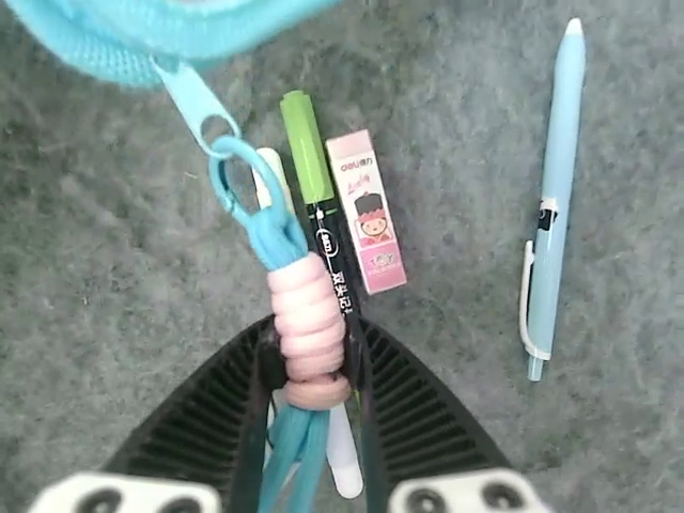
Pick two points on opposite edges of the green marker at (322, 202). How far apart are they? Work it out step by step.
Real size ≈ 1.2 cm
Opposite edges: (306, 207), (336, 198)
Size in pixels = √((336 - 306)² + (207 - 198)²) = 31 px
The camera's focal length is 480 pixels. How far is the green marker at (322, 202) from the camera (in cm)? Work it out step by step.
Depth = focal length · real size / size in pixels = 480 · 1.2 / 31 = 18.6 cm
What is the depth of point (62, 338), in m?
0.185
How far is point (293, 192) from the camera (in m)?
0.189
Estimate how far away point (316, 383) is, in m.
0.122
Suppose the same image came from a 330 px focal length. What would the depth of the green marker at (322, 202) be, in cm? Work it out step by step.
Depth = focal length · real size / size in pixels = 330 · 1.2 / 31 = 12.8 cm
